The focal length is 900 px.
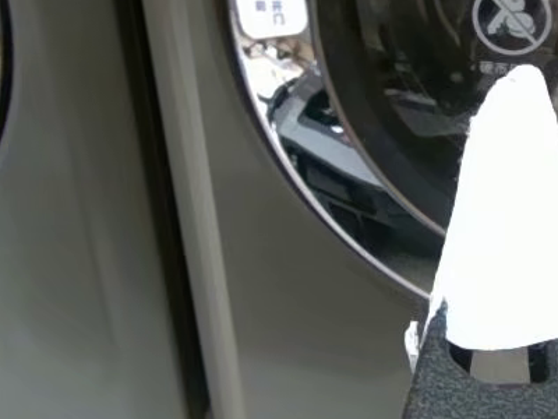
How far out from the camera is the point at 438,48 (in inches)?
23.78

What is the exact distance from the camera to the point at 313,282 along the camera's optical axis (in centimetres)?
73.6

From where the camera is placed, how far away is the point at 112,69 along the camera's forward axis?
0.733 metres

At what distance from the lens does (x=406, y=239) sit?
2.222ft

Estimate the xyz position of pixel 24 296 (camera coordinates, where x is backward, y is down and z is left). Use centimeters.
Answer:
(-83.2, 7.1, 20.5)

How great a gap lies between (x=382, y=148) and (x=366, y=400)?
247mm

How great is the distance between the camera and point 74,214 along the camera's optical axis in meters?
0.785

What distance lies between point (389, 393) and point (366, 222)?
0.175 meters

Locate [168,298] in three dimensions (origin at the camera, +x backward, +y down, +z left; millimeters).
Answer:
(-848, 76, 92)

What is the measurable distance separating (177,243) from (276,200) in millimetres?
161

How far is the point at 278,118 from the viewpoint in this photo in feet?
2.163

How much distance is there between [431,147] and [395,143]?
26 mm

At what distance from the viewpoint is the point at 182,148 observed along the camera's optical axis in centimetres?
72.6

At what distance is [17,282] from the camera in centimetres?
82.5

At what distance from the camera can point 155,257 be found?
822mm

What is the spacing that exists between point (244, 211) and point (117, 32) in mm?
164

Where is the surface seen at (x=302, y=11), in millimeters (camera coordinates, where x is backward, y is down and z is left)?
(-608, -130, -16)
